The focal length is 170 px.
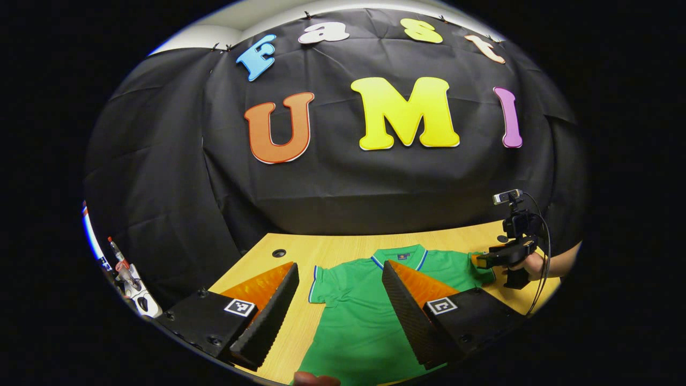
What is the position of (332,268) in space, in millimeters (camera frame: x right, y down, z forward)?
(-27, 233, 448)

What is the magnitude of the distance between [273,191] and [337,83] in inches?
20.19

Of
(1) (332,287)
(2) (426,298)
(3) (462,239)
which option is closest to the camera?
(2) (426,298)

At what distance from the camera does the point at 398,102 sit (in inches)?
17.55

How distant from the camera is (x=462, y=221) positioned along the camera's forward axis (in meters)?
0.52

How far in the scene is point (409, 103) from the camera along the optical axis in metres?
0.44

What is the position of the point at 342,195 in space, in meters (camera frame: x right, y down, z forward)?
(0.002, -0.003, 0.575)

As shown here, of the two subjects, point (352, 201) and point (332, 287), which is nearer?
point (332, 287)

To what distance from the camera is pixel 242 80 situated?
0.52 meters

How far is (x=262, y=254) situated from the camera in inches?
21.02

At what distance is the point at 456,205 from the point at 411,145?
0.941ft

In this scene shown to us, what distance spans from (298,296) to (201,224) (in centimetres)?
58.6

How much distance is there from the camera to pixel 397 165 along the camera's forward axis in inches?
20.00

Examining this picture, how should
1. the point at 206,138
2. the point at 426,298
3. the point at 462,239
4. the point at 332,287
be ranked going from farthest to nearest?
the point at 206,138, the point at 462,239, the point at 332,287, the point at 426,298

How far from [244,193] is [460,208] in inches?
33.44

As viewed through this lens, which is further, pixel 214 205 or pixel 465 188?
pixel 214 205

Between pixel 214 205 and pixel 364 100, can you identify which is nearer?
pixel 364 100

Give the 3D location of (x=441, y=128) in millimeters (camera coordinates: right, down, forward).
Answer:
(318, -244, 437)

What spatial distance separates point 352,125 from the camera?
1.657ft

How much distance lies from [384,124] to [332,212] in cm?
38.0

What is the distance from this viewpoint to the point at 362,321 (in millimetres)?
246

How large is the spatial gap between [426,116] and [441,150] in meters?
0.13

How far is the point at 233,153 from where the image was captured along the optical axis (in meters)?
0.60
